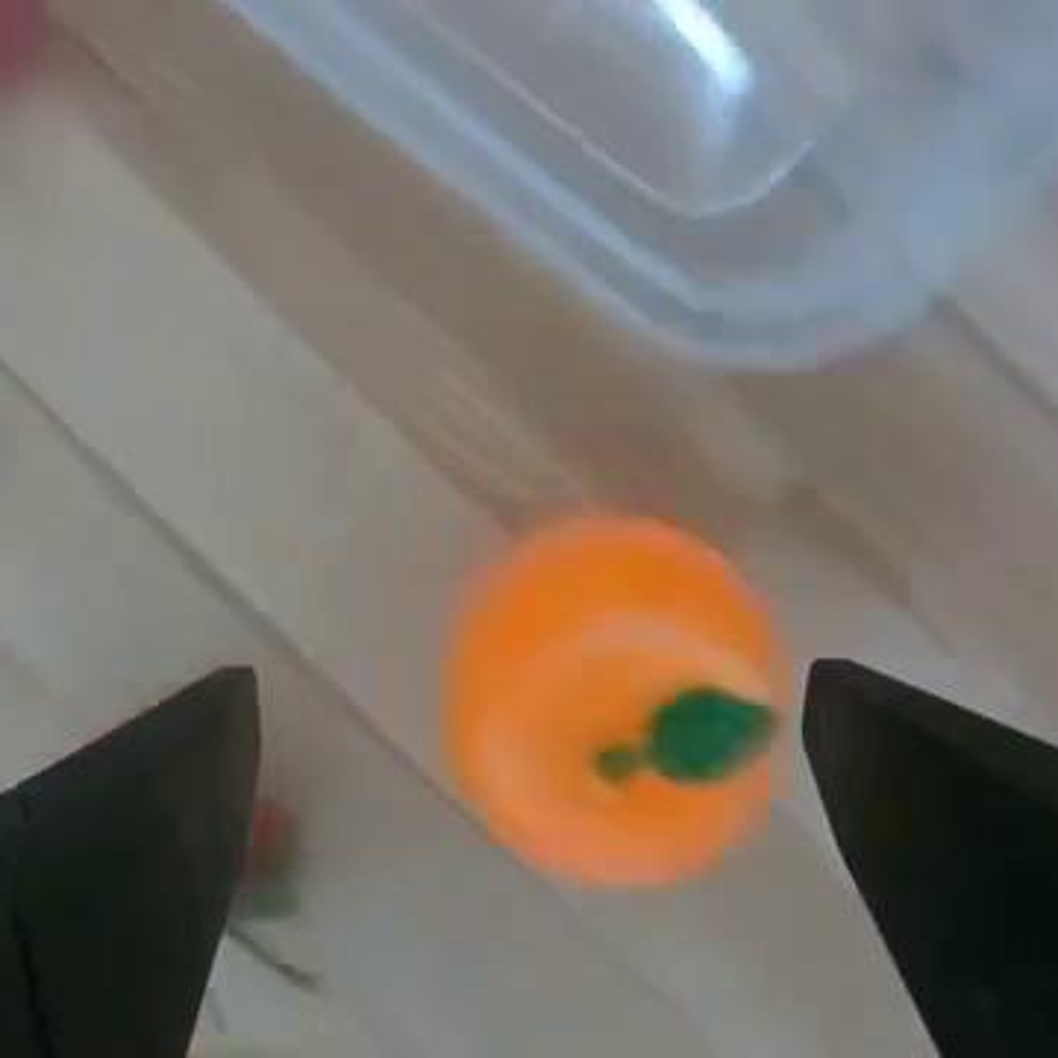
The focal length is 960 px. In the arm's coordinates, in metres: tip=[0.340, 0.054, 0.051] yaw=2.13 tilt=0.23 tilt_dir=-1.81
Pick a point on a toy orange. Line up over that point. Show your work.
Toy orange: pixel (612, 718)
Spot straight below the gripper: (548, 641)
Gap right in the picture ≈ 0.009 m
Gap up in the picture ≈ -0.010 m
Picture right, in the arm's axes = (cos(yaw), sin(yaw)) = (cos(2.13), sin(2.13)) = (-0.531, 0.848)
Picture up, in the arm's axes = (-sin(yaw), cos(yaw)) = (-0.848, -0.531)
Move = gap right × picture right + gap up × picture up = 0.009 × (-0.531, 0.848) + (-0.010) × (-0.848, -0.531) = (0.004, 0.013) m
Target = tip + move = (0.340, 0.054) + (0.004, 0.013) = (0.344, 0.067) m
Distance to move = √(0.004² + 0.013²) = 0.014 m
Lined up to begin with (within 0.02 m)? 0.014 < 0.02, so yes
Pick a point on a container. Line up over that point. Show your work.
Container: pixel (750, 160)
Spot straight below the gripper: (548, 641)
Gap right in the picture ≈ 0.028 m
Gap up in the picture ≈ 0.070 m
Picture right, in the arm's axes = (cos(yaw), sin(yaw)) = (cos(2.13), sin(2.13)) = (-0.531, 0.848)
Picture up, in the arm's axes = (-sin(yaw), cos(yaw)) = (-0.848, -0.531)
Move = gap right × picture right + gap up × picture up = 0.028 × (-0.531, 0.848) + 0.070 × (-0.848, -0.531) = (-0.074, -0.013) m
Target = tip + move = (0.340, 0.054) + (-0.074, -0.013) = (0.266, 0.041) m
Distance to move = √((-0.074)² + (-0.013)²) = 0.075 m
Lined up to begin with (within 0.02 m)? 0.075 ≥ 0.02, so no
